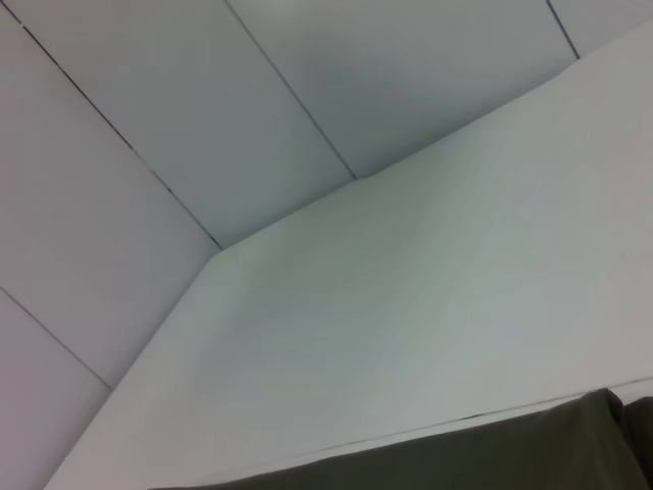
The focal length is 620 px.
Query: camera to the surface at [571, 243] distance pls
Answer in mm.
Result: 539 millimetres.
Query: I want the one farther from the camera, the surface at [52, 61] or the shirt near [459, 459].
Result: The surface at [52, 61].
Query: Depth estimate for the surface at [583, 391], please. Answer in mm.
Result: 409 millimetres.
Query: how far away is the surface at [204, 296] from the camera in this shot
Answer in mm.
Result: 1111 millimetres.
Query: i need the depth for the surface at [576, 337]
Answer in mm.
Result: 448 millimetres.
